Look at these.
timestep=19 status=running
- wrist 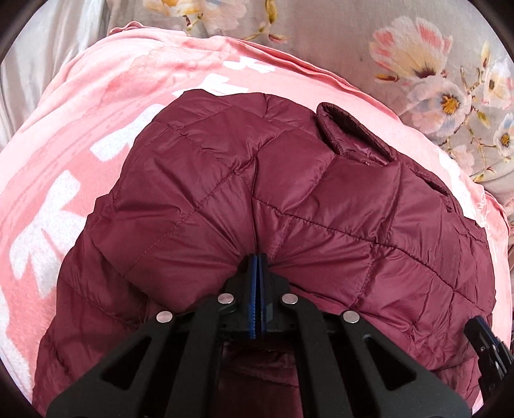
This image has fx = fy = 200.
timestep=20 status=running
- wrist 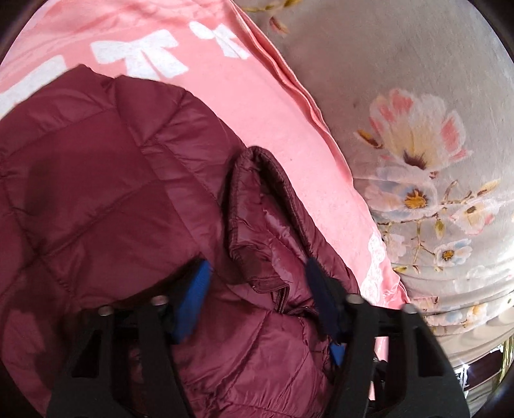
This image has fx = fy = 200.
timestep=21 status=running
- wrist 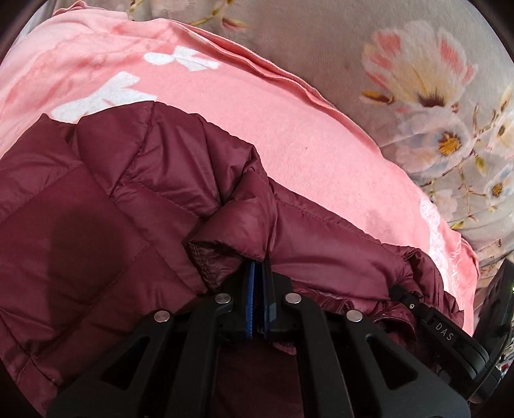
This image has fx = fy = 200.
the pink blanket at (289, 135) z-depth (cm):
20.4
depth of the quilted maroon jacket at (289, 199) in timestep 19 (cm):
13.0
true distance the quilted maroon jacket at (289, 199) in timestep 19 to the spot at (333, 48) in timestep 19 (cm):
39.0
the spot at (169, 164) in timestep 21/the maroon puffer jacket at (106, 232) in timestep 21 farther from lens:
spot at (169, 164) in timestep 21
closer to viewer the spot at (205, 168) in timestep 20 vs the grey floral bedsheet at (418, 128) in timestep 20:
spot at (205, 168) in timestep 20
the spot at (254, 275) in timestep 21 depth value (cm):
9.3
